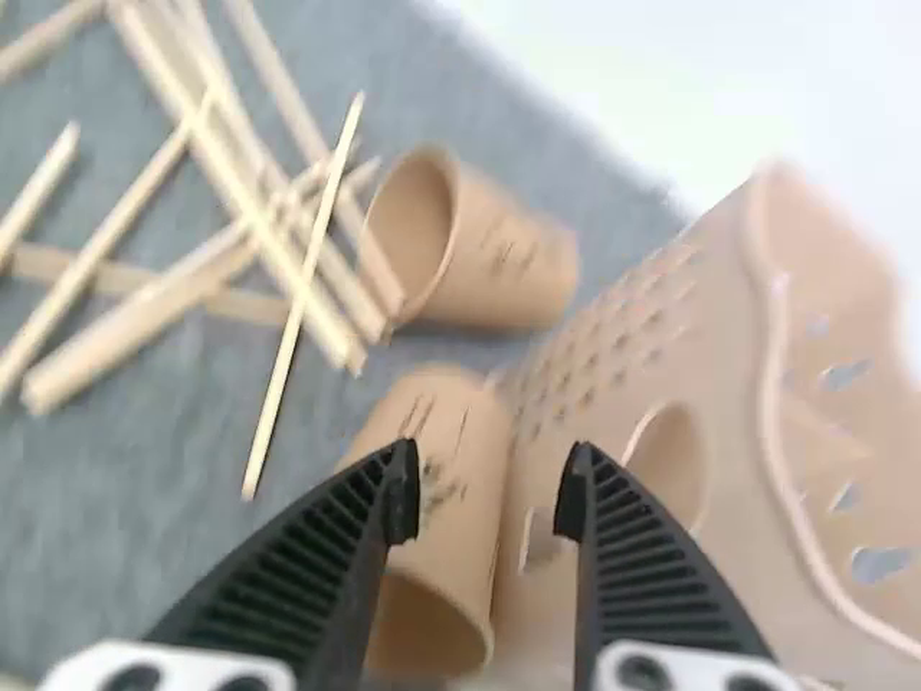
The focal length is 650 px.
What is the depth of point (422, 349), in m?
0.299
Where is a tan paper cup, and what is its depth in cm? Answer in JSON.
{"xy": [484, 265], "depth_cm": 28.0}
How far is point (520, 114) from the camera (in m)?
0.430
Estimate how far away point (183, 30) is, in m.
0.320
